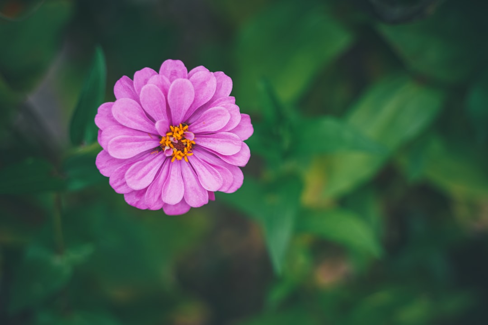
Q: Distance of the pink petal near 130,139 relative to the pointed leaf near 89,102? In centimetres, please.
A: It comes to 5.0 cm.
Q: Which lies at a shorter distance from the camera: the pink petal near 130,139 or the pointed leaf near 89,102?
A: The pink petal is nearer.
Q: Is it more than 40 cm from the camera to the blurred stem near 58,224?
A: No.
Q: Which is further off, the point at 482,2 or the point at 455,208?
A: That would be the point at 455,208.
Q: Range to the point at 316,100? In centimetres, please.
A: Approximately 37.6 cm.
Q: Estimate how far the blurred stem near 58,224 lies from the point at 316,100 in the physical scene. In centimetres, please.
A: Best guess: 19.7 cm.
